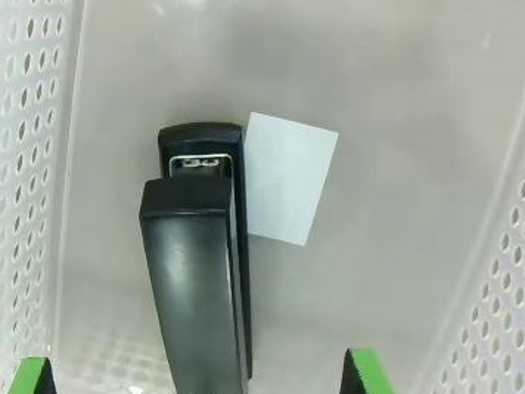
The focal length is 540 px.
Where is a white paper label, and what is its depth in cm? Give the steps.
Position in the image: (286, 155)
Edge pixels: (266, 237), (294, 123)
Size in pixels = √((294 - 266)² + (237 - 123)²) = 117 px
True size ≈ 4.9 cm
Depth = focal length · true size / size in pixels = 540 · 4.9 / 117 = 22.6 cm
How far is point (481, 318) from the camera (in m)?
0.20
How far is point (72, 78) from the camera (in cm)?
20.7
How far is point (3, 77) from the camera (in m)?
0.15
